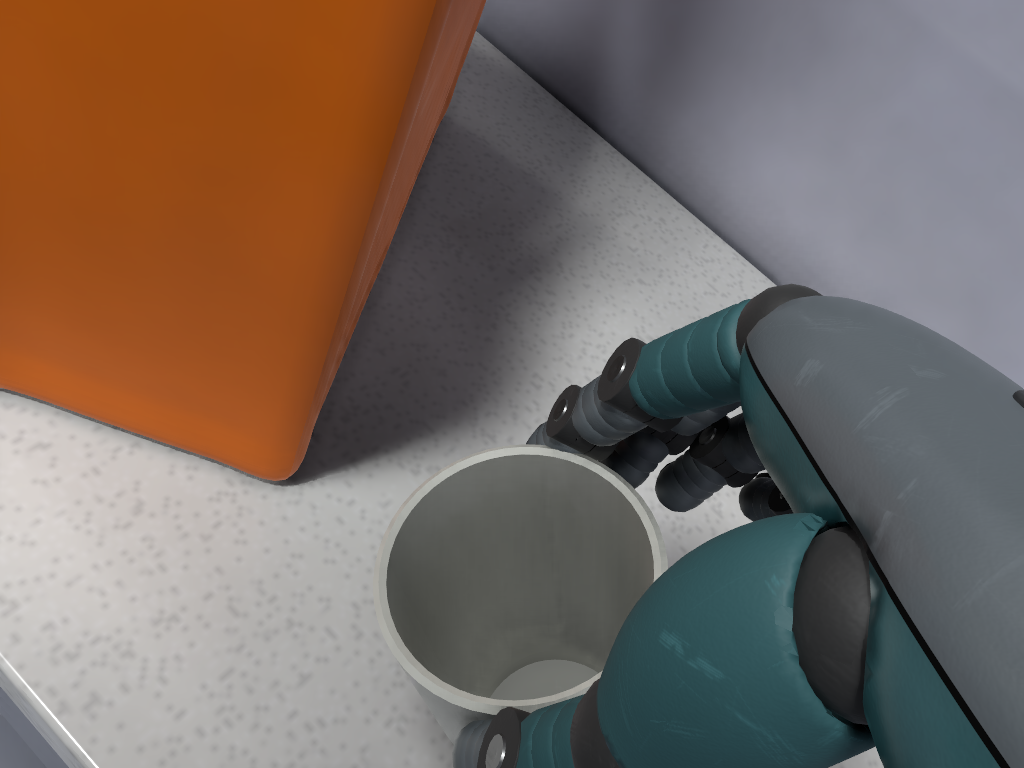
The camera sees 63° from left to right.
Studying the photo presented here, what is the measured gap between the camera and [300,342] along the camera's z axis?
24.6 centimetres

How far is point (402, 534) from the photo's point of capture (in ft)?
0.649

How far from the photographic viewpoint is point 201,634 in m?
0.277

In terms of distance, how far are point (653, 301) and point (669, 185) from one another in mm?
103

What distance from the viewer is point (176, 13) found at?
6.82 inches

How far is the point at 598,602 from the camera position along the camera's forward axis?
9.88 inches

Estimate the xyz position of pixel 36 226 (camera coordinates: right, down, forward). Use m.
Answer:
(-0.131, -0.043, 0.230)

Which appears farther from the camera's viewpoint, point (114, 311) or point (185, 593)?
point (185, 593)

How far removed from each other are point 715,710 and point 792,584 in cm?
1.8

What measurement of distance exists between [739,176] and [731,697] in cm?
43.4

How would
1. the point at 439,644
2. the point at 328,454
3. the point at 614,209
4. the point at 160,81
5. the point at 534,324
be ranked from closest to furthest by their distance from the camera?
1. the point at 160,81
2. the point at 439,644
3. the point at 328,454
4. the point at 534,324
5. the point at 614,209

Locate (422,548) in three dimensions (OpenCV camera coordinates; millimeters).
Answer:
(-23, 41, 210)

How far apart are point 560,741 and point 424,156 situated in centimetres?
34.8

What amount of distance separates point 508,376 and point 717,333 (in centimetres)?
24.3

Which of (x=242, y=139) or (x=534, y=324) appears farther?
(x=534, y=324)

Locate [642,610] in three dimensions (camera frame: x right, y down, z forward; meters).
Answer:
(0.017, 0.030, 0.111)

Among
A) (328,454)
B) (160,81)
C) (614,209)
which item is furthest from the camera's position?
(614,209)

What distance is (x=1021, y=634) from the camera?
0.236ft

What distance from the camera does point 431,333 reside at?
0.385 metres

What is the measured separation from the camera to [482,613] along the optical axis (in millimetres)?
255

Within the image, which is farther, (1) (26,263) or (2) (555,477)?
(1) (26,263)

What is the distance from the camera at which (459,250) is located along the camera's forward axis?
1.387 ft

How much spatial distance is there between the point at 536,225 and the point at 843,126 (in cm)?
16.8
